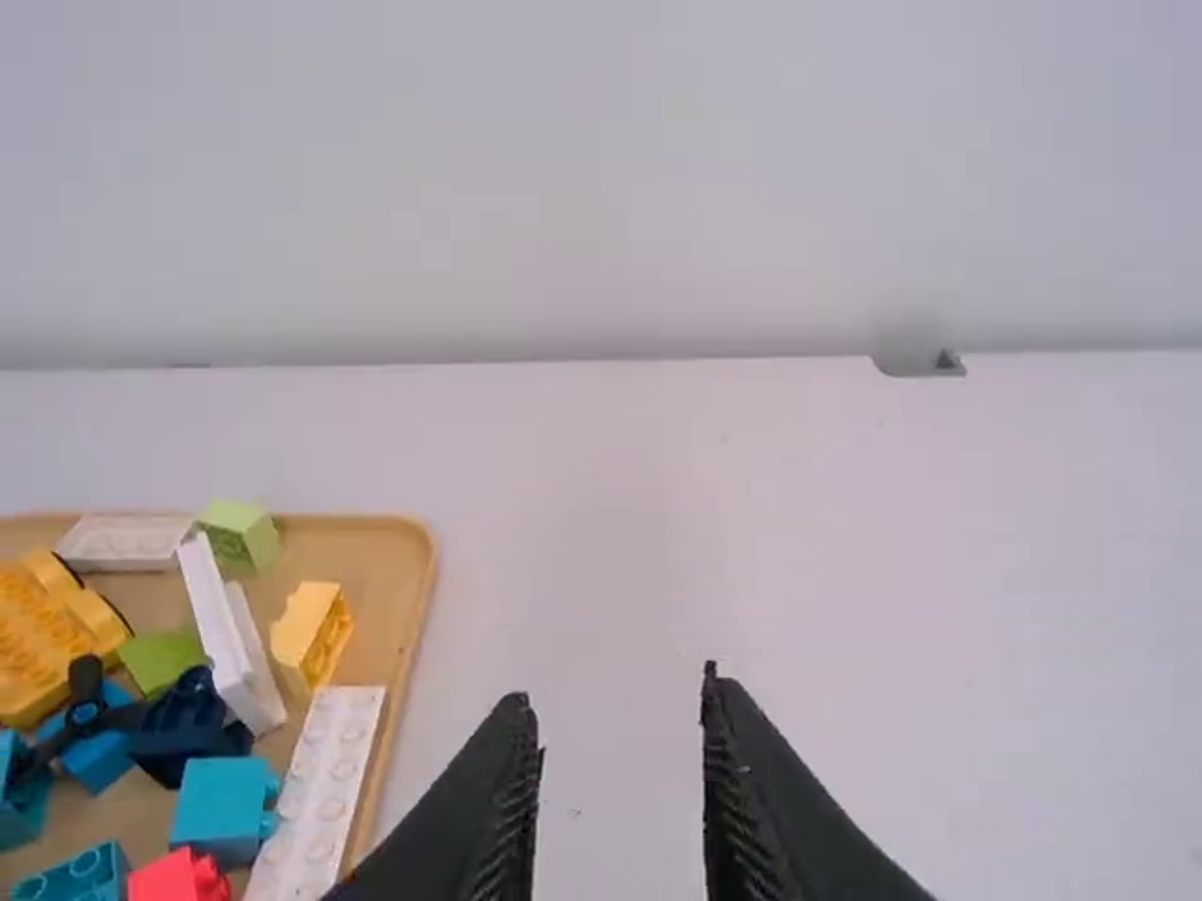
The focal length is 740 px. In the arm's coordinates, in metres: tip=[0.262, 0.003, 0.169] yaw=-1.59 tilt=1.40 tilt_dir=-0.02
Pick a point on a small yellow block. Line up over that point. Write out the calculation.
Small yellow block: pixel (312, 637)
Where the gripper would land: below the image
Offset right in the image ≈ -0.136 m
Offset up in the image ≈ 0.159 m
Image right, in the arm's axes = (cos(yaw), sin(yaw)) = (cos(-1.59), sin(-1.59)) = (-0.019, -1.000)
Image up, in the arm's axes = (-sin(yaw), cos(yaw)) = (1.000, -0.019)
Move = offset right · image right + offset up · image up = -0.136 · (-0.019, -1.000) + 0.159 · (1.000, -0.019) = (0.162, 0.133) m
Target = tip + move = (0.262, 0.003) + (0.162, 0.133) = (0.424, 0.136) m
Distance to move = √(0.162² + 0.133²) = 0.210 m
Lined up to begin with (within 0.02 m)? 0.210 ≥ 0.02, so no
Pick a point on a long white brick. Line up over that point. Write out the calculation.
Long white brick: pixel (325, 789)
Where the gripper would land: below the image
Offset right in the image ≈ -0.118 m
Offset up in the image ≈ 0.102 m
Image right, in the arm's axes = (cos(yaw), sin(yaw)) = (cos(-1.59), sin(-1.59)) = (-0.019, -1.000)
Image up, in the arm's axes = (-sin(yaw), cos(yaw)) = (1.000, -0.019)
Move = offset right · image right + offset up · image up = -0.118 · (-0.019, -1.000) + 0.102 · (1.000, -0.019) = (0.104, 0.116) m
Target = tip + move = (0.262, 0.003) + (0.104, 0.116) = (0.366, 0.119) m
Distance to move = √(0.104² + 0.116²) = 0.156 m
Lined up to begin with (within 0.02 m)? 0.156 ≥ 0.02, so no
